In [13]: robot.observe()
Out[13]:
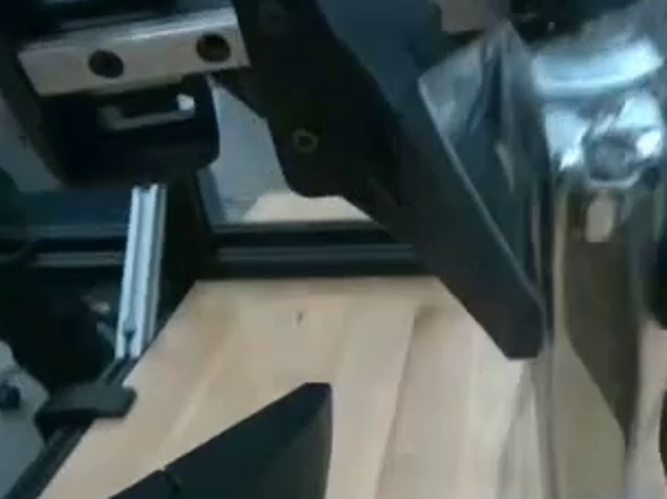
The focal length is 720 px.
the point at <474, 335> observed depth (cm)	50.1
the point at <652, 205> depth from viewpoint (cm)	8.2
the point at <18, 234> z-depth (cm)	70.2
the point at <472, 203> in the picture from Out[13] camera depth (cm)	9.3
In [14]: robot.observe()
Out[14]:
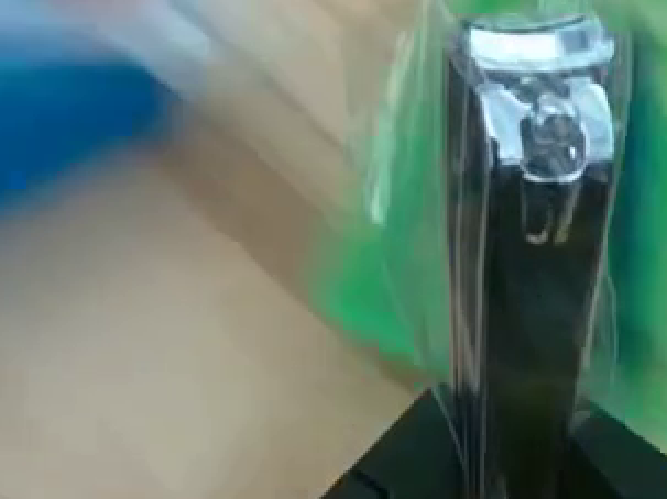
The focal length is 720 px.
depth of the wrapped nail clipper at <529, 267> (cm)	6.4
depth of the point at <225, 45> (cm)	28.0
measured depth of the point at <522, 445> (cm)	7.7
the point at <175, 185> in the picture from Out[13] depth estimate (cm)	59.5
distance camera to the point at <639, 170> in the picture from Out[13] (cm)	8.2
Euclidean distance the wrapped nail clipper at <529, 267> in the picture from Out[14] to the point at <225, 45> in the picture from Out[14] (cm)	23.6
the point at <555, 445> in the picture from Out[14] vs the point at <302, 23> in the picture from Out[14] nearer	point at <555, 445> in the picture from Out[14]
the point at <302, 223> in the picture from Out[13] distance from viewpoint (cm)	66.9
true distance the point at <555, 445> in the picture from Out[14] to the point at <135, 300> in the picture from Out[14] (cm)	17.9
